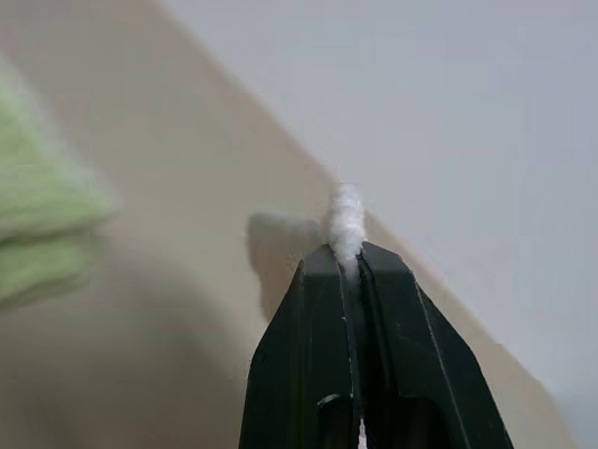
Input: Which is closer: the point at [344, 218], the surface at [60, 271]? Reply in plain English.
Output: In the comparison between the point at [344, 218] and the surface at [60, 271], the closer to the camera is the point at [344, 218].
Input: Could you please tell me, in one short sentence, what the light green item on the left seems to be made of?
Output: It seems to be made of soft fabric.
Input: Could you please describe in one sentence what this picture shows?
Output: A dark gripper holds a thin, fuzzy white item above a beige surface, with a folded light green cloth at the left and a plain pale area at the upper right.
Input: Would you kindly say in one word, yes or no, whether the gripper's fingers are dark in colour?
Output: Yes
Input: Measure how much further back the surface at [12, 316] is relative to the surface at [359, 353]. Reply in plain English.
Output: The extra depth of the surface at [12, 316] over the surface at [359, 353] is 11.2 cm.
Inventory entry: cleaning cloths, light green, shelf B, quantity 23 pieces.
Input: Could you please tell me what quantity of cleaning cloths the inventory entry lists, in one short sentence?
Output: The entry lists 23 pieces.
